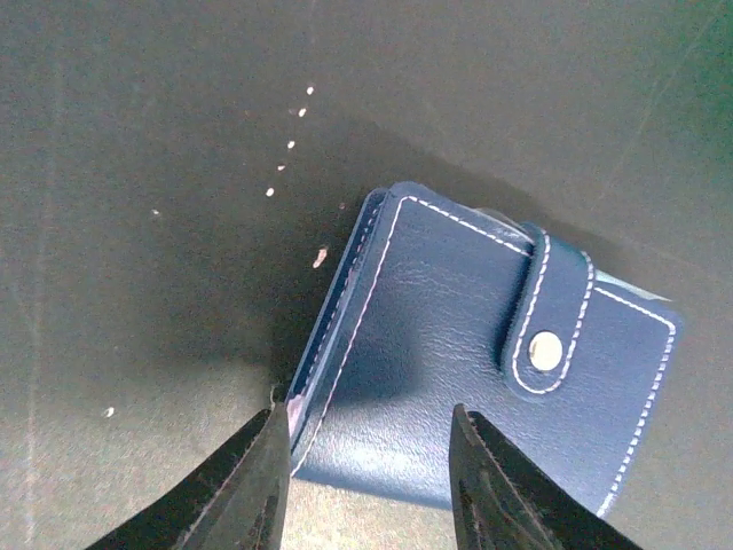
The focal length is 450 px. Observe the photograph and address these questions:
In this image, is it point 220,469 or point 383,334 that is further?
point 383,334

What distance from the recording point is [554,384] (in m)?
0.114

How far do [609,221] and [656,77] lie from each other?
5.2cm

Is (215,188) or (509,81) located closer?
(215,188)

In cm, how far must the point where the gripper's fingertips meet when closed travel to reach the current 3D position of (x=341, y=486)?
1.8

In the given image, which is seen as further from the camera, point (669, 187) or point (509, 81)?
point (669, 187)

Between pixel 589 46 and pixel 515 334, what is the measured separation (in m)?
0.099

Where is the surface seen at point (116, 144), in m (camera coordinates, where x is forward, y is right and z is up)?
(0.099, -0.056, 0.030)

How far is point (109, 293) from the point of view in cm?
10.2

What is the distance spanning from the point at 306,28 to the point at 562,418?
120 mm

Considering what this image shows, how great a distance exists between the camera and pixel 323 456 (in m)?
0.100

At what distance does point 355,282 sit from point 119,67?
7.1 centimetres

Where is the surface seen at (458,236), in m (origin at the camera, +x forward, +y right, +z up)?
(0.106, 0.021, 0.010)

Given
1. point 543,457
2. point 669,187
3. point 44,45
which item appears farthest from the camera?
point 669,187

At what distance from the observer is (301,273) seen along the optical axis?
0.384 ft

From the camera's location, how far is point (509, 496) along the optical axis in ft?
0.196

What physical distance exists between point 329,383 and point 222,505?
0.043 metres

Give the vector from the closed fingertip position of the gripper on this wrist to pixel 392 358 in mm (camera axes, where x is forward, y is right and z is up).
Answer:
(8, 5, 15)

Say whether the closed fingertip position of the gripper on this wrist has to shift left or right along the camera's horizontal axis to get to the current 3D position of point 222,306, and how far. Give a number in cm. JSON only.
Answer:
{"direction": "left", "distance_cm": 3.6}

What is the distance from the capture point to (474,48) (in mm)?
127

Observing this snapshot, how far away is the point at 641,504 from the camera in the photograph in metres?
0.172

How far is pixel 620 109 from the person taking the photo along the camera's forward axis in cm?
14.8

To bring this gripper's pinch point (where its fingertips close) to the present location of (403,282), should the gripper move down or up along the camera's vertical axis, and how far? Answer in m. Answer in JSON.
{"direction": "up", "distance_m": 0.032}

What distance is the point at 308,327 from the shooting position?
0.119m

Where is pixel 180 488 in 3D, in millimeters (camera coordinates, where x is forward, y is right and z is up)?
(60, -25, -28)

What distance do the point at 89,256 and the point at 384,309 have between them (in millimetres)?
67

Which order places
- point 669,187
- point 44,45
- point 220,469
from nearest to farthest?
point 220,469
point 44,45
point 669,187
